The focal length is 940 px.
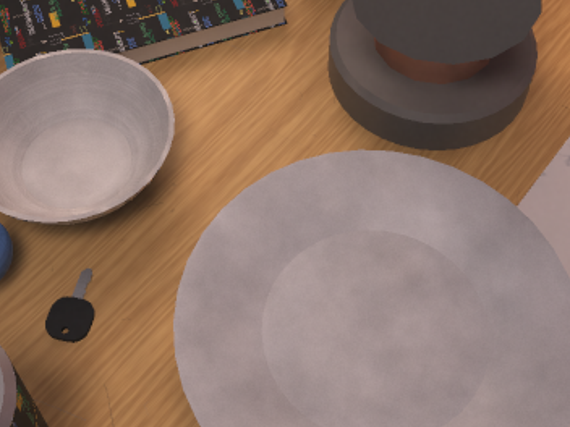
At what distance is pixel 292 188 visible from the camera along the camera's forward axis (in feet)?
1.795

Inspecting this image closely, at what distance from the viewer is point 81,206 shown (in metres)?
0.555

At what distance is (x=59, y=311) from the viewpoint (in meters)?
0.521

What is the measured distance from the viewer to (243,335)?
1.668ft

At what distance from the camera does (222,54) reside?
0.622 metres

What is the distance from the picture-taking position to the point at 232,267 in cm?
52.4

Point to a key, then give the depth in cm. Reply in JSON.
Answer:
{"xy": [72, 312], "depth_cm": 52.0}
